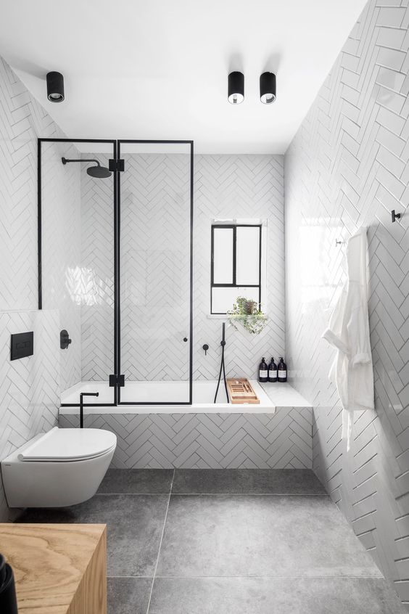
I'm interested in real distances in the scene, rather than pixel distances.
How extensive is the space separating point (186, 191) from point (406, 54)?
1672mm

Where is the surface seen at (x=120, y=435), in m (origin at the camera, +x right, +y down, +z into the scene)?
(-0.65, 0.98, 2.69)

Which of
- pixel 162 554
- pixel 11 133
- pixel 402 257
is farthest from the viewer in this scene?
pixel 11 133

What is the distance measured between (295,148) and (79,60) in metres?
1.83

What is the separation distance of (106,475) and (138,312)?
1.23m

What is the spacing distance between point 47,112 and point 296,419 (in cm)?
306

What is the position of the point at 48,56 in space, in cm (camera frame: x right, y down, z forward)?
(-94, -152, 213)

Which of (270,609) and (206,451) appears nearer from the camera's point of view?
(270,609)

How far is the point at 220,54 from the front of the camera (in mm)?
2119

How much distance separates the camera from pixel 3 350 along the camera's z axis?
6.66ft

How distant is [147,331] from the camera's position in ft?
8.96

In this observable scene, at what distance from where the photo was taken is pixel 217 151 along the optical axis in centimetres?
347

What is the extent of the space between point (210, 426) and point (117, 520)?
893 mm

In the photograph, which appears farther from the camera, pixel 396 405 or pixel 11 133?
pixel 11 133

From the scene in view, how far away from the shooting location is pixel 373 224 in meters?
1.72

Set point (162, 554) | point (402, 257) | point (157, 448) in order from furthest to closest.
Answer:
point (157, 448) → point (162, 554) → point (402, 257)

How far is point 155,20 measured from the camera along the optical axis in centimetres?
187

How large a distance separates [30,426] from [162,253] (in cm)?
152

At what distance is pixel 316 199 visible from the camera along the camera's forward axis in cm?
254

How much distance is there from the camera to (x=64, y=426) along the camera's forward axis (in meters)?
2.69

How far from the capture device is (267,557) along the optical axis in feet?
5.90

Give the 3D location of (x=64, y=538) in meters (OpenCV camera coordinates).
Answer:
(-0.41, 0.67, 1.02)

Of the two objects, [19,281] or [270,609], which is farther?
[19,281]
